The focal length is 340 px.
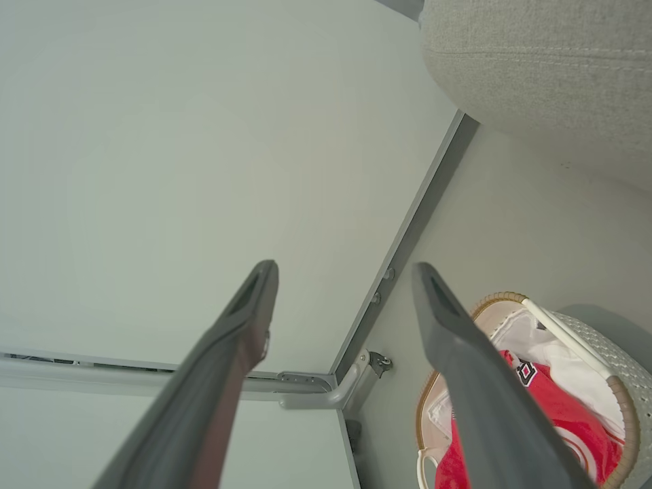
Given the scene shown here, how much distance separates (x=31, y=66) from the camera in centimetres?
52.4

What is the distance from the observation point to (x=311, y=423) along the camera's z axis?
86.3cm

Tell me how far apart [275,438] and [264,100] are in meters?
0.76

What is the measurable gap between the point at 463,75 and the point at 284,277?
0.62 metres

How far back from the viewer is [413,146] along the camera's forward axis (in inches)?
28.19

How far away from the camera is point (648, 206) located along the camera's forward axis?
0.39 m

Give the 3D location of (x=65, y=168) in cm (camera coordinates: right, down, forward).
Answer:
(-48.1, -14.0, 61.0)

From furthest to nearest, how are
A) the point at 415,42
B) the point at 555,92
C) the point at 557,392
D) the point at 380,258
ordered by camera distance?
the point at 380,258 → the point at 415,42 → the point at 557,392 → the point at 555,92

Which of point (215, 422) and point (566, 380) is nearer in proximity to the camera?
point (215, 422)

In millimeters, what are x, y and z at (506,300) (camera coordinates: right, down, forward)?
(222, 69, 401)

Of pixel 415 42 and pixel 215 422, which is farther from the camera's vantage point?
pixel 415 42

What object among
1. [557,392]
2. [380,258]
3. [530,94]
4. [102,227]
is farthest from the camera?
[380,258]

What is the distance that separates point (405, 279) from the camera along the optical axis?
0.88m

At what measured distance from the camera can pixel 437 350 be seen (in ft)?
0.28

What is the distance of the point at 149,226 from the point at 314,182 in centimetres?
35.8

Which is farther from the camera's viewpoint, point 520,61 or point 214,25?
point 214,25

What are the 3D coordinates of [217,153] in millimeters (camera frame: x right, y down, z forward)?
(-212, -179, 656)

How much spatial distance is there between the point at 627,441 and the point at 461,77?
34.6 centimetres

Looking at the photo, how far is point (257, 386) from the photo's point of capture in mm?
946

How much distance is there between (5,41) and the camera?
1.640 ft

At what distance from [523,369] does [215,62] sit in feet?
2.21

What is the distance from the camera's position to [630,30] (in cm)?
15.2

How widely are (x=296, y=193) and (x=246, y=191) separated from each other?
0.11m
